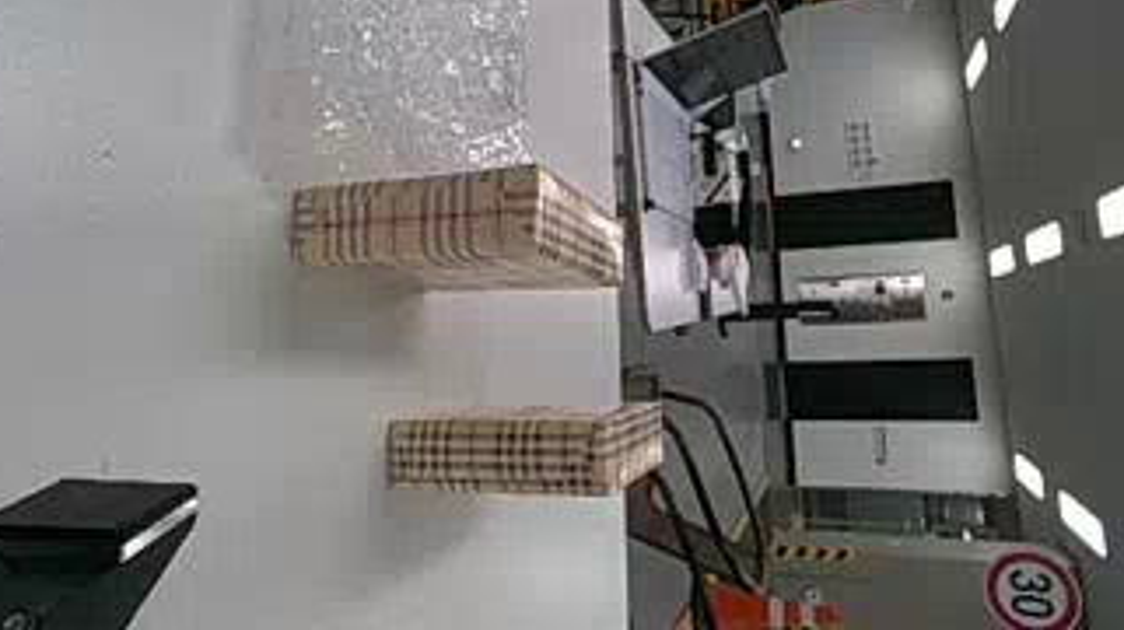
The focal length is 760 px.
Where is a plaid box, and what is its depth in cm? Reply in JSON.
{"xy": [491, 449], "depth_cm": 32.1}
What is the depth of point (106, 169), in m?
0.218
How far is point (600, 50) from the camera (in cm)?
72.5
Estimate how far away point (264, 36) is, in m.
0.283
